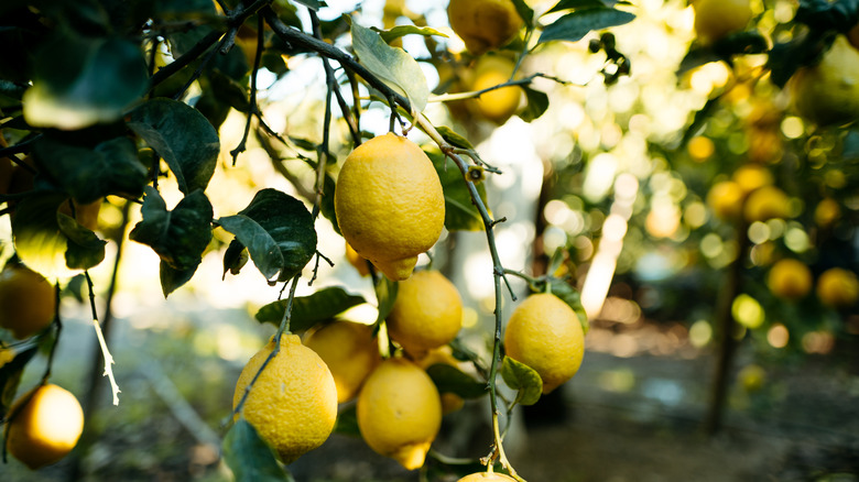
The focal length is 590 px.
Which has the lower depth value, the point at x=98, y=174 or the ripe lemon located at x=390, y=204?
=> Should be the point at x=98, y=174.
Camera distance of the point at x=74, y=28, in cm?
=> Looks like 28.4 centimetres.
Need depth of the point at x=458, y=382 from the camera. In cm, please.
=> Roughly 56.9 centimetres from the viewpoint.
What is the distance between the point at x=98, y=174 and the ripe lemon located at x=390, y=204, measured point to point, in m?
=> Around 0.173 metres.
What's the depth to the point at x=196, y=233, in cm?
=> Roughly 34.1 centimetres from the viewpoint.
